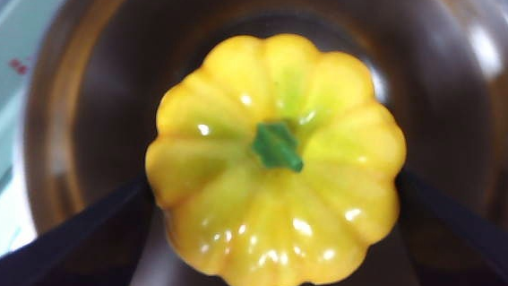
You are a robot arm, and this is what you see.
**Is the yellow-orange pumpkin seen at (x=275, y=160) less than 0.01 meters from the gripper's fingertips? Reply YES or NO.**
NO

